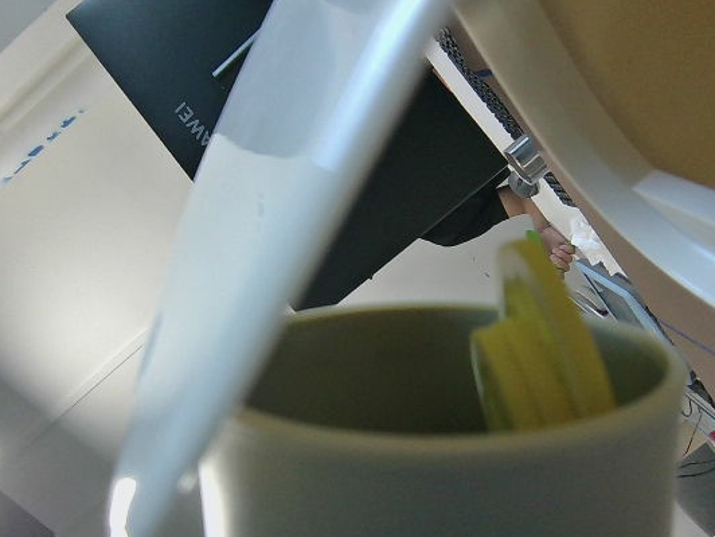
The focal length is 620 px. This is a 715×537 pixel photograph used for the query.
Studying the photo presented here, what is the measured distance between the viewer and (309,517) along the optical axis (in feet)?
0.28

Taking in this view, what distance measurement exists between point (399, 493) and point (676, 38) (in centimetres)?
13.6

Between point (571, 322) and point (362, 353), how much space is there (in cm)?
5.2

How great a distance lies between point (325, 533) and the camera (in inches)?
3.33

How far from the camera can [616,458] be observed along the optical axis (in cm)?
8.7

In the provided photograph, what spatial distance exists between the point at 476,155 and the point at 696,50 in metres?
0.61

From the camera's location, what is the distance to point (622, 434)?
0.09 m

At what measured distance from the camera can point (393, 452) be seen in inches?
3.16

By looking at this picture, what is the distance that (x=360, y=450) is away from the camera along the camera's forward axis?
0.267 ft

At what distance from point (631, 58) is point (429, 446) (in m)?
0.12

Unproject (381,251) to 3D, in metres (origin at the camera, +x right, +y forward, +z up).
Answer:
(0.029, 0.760, 0.021)

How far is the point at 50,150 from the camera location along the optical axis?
8.147ft

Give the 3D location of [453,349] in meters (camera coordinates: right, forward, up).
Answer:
(0.023, 0.145, -0.019)

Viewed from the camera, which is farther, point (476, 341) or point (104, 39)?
point (104, 39)

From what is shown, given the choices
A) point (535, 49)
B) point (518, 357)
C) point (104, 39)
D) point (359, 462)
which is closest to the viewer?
point (359, 462)

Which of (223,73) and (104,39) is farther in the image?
(104,39)

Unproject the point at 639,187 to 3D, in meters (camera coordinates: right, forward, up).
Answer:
(0.074, 0.161, 0.021)

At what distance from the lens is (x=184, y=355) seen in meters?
0.14

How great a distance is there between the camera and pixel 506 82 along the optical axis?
6.39 inches

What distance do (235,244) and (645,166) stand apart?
107 mm

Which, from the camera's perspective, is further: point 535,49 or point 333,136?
point 535,49

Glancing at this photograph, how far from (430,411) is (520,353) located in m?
0.04

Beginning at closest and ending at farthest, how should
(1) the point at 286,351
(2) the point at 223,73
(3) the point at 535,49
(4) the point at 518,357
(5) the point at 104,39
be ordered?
(4) the point at 518,357, (1) the point at 286,351, (3) the point at 535,49, (2) the point at 223,73, (5) the point at 104,39
